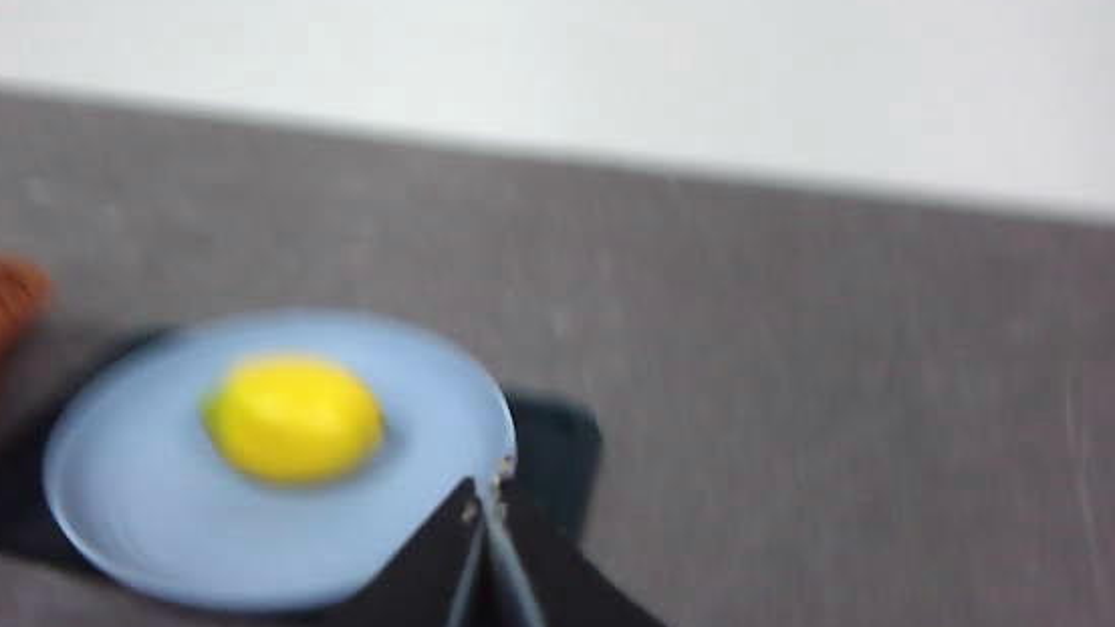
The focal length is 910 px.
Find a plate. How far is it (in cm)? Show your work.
Location: (176, 525)
Edge pixels: (45, 460), (503, 460)
Span in the image = 503 - 45 = 458 px
Actual span ≈ 19.2 cm
Depth = focal length × actual span / span in the image = 910 × 19.2 / 458 = 38.1 cm
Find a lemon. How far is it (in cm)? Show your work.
Location: (289, 418)
Edge pixels: (202, 419), (380, 419)
Span in the image = 380 - 202 = 178 px
Actual span ≈ 7.5 cm
Depth = focal length × actual span / span in the image = 910 × 7.5 / 178 = 38.3 cm
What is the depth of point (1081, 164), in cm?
69.6
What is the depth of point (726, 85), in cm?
72.1
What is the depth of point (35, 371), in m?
0.487
